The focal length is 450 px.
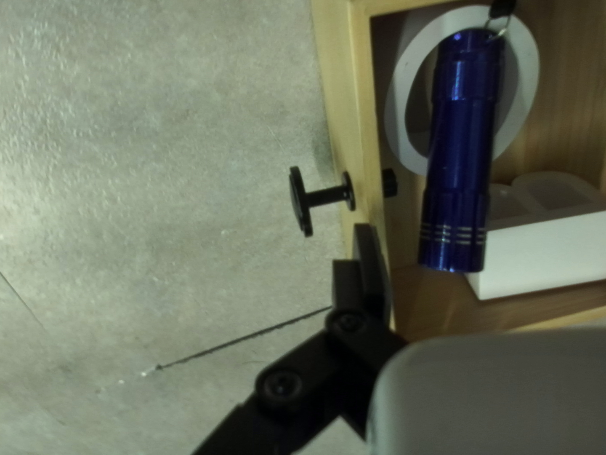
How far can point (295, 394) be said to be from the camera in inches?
3.68

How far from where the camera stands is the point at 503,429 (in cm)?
6.4

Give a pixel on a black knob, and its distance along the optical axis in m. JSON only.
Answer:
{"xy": [299, 201], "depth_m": 0.182}

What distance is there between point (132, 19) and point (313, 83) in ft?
0.259

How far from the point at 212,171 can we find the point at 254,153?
0.88 inches

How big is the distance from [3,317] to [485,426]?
9.70 inches

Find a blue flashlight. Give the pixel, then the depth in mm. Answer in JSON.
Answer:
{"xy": [462, 151], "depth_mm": 163}

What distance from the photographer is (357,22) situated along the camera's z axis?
5.08 inches

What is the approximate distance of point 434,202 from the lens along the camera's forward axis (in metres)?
0.170

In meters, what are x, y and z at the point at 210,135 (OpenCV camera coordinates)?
(-0.043, -0.042, 0.209)

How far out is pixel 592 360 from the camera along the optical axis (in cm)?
7.4

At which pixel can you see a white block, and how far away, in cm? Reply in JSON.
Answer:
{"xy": [546, 253], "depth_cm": 21.0}

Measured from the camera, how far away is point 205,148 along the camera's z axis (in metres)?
0.212

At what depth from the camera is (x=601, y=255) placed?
8.28 inches

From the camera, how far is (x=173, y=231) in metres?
0.229

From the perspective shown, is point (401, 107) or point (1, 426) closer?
point (401, 107)

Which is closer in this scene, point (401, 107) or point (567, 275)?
point (401, 107)

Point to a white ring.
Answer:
(528, 76)

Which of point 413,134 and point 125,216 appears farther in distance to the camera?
point 125,216

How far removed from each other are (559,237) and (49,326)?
26.0 cm

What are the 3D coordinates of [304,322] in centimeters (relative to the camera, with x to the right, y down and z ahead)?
(0.1, 5.8, 27.3)
